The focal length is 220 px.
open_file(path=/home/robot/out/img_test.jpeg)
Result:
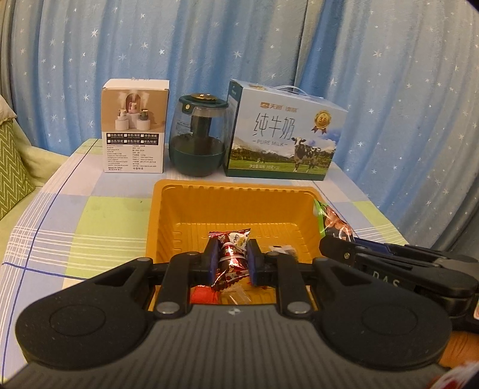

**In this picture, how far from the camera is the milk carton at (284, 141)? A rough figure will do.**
The milk carton at (284, 141) sits about 487mm away.

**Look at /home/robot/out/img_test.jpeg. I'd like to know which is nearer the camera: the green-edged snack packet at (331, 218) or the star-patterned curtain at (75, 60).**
Closer: the green-edged snack packet

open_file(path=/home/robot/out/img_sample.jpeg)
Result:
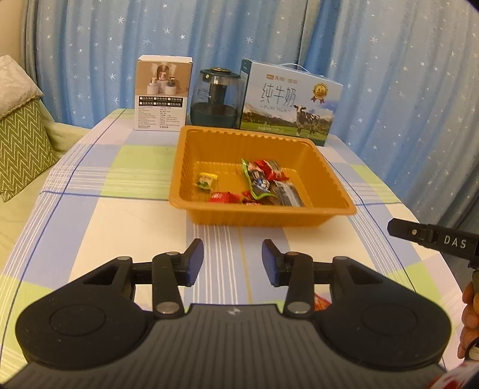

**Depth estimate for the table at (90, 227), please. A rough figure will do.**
I'd say 270mm.

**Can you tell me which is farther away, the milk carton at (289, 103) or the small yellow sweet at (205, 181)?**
The milk carton is further away.

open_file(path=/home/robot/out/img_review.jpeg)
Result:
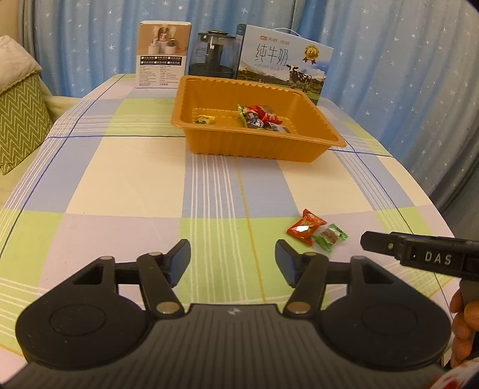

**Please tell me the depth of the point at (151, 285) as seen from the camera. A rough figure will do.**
70mm or so.

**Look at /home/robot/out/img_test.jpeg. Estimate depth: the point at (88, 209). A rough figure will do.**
The depth is 331mm.

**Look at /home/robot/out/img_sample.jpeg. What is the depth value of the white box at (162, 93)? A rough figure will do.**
About 485mm.

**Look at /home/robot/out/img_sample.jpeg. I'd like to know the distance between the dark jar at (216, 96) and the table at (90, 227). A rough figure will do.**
I get 402mm.

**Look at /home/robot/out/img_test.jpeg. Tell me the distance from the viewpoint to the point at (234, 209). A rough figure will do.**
Depth: 358mm.

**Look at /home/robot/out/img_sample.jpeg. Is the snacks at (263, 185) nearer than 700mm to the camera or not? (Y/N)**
Y

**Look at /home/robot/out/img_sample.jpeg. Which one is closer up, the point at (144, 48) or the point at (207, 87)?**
The point at (207, 87) is closer.

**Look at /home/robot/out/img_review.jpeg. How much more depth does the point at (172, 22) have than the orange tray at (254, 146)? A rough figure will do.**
That's about 123mm.

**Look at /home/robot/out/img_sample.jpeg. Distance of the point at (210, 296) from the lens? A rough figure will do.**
The point at (210, 296) sits about 235mm away.

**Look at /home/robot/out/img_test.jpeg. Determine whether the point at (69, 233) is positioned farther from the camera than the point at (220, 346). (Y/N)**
Y

